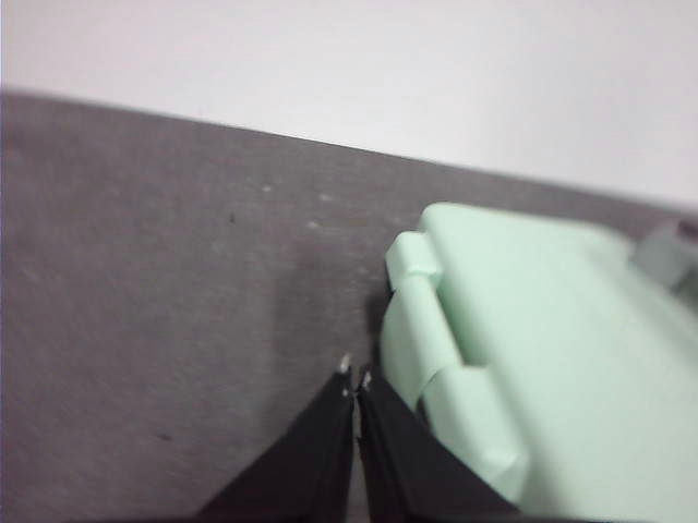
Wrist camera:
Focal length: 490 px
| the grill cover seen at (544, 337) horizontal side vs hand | right |
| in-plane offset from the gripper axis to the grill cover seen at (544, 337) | right 8.7 cm, down 4.4 cm |
